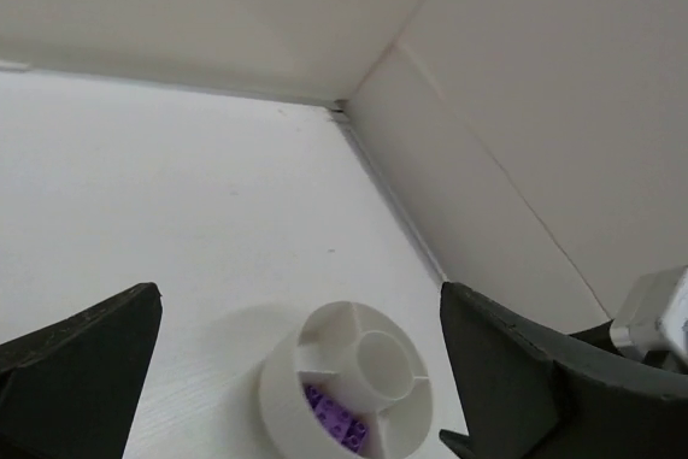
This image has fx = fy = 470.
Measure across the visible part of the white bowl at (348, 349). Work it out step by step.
Physical size ≈ 16.0 cm
Opposite edges: (283, 455), (410, 340)
Apparent size = √((410 − 283)² + (455 − 340)²) = 171 px
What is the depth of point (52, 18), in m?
0.521
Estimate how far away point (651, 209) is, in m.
0.574
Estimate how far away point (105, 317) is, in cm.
11.3
